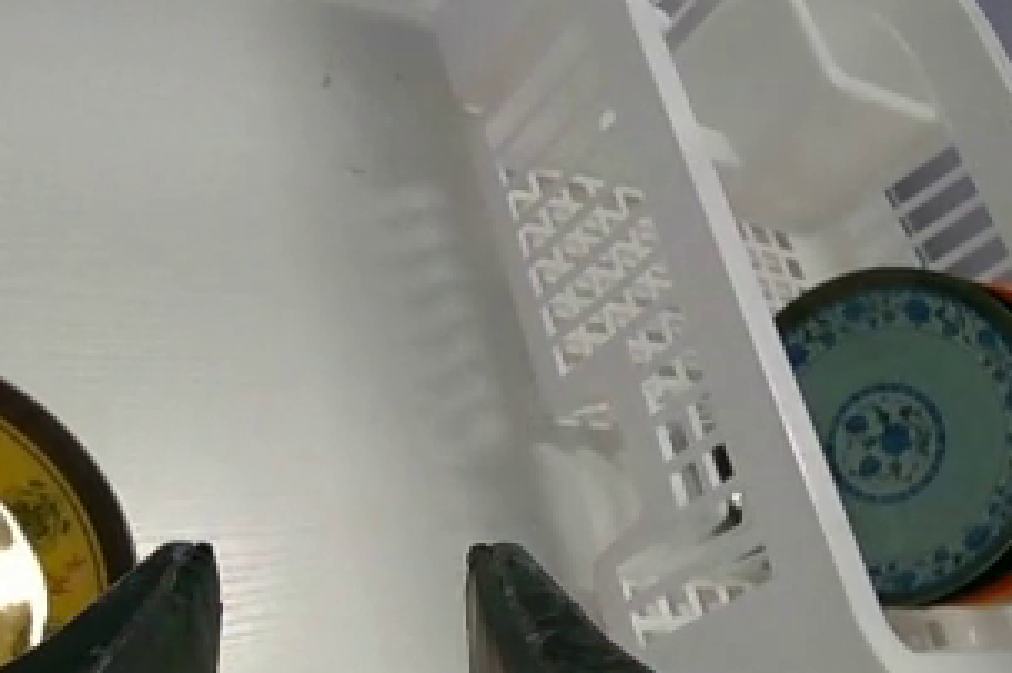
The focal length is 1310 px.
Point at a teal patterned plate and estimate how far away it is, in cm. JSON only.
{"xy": [923, 378], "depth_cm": 55.7}
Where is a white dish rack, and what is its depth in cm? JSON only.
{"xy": [737, 101], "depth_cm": 69.8}
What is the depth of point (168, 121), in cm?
53.5
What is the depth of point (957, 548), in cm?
53.4
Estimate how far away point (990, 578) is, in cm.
53.5
